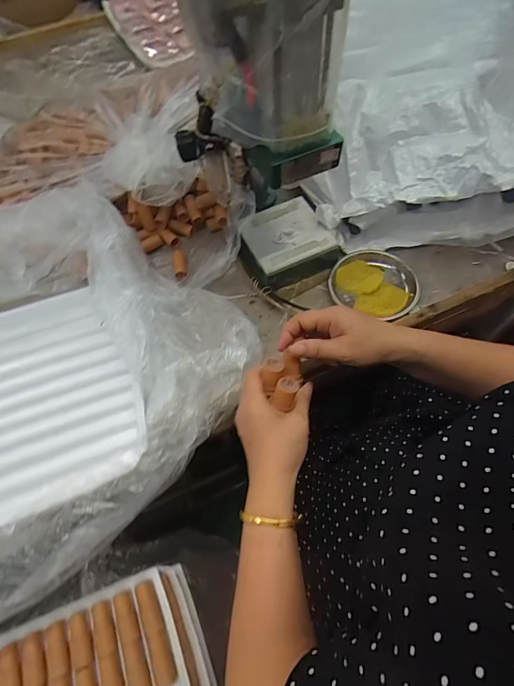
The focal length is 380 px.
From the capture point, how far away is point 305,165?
437mm

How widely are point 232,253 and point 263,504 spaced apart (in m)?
0.411

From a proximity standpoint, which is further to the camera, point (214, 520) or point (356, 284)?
point (214, 520)

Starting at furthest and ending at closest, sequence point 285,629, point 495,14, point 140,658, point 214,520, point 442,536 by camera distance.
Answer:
point 214,520 → point 495,14 → point 140,658 → point 285,629 → point 442,536

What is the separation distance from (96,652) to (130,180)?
2.095 feet

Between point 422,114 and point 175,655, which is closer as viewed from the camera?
point 175,655

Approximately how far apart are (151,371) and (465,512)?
37.8 centimetres

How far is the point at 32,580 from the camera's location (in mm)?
370

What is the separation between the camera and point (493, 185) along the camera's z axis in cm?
52.1

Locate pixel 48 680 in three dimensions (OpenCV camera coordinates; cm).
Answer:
(-25.3, 41.0, 46.6)

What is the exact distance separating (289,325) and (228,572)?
1.594ft

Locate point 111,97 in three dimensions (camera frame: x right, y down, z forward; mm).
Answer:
(-271, -456, 712)

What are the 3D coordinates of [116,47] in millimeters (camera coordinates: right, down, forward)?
(-406, -855, 1112)

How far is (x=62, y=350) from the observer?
55.8cm

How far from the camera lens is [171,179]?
57.9 cm

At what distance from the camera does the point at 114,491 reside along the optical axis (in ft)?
1.315

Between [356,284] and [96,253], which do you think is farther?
[356,284]

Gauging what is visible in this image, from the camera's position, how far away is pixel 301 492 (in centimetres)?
48.2

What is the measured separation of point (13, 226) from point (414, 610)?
628 millimetres

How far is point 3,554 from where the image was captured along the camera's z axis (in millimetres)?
370

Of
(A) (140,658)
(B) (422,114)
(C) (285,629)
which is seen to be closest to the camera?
(C) (285,629)

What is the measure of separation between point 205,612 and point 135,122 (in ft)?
2.482

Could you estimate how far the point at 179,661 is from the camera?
482mm
